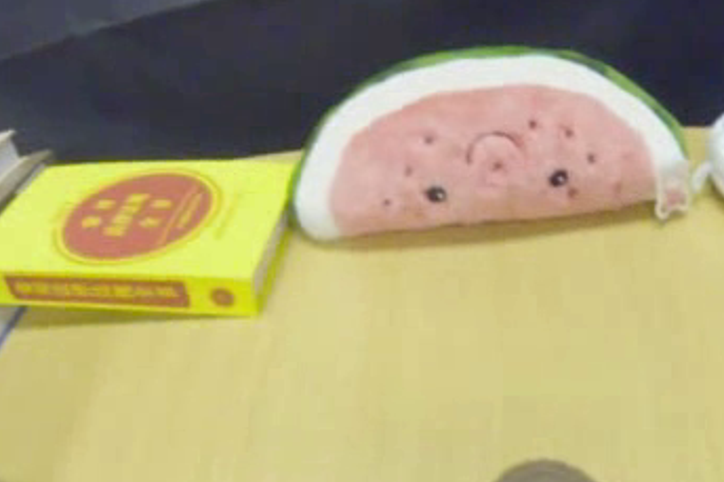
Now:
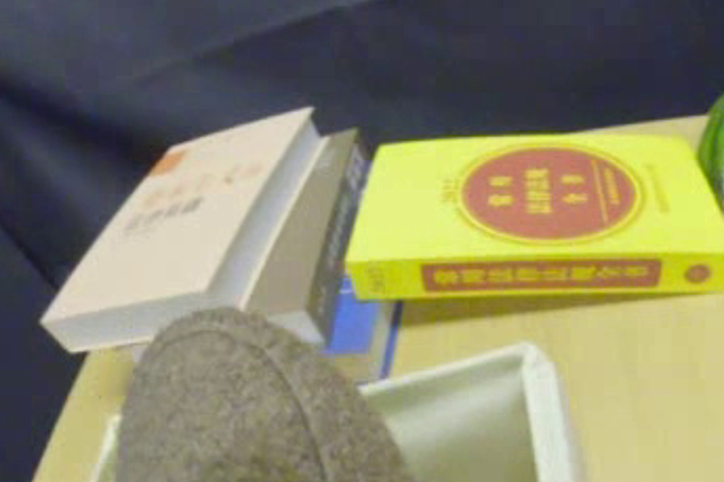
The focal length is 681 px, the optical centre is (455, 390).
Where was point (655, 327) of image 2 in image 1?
[176, 346]
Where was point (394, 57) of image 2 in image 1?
[125, 79]
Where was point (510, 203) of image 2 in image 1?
[97, 224]
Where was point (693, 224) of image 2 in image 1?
[235, 249]
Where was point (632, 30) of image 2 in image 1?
[334, 54]
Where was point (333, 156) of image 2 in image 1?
[19, 174]
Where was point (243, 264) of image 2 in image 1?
out of view
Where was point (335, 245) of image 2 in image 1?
out of view
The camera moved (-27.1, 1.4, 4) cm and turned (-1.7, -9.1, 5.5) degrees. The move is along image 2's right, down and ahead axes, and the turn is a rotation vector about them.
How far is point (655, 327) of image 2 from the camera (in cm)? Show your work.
Match in image 1: (176, 346)
Lens distortion: too large to triangulate
Estimated depth ~ 43.7 cm
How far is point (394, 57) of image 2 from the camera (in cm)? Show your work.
Match in image 1: (125, 79)
Lens distortion: too large to triangulate
Estimated depth ~ 67.5 cm
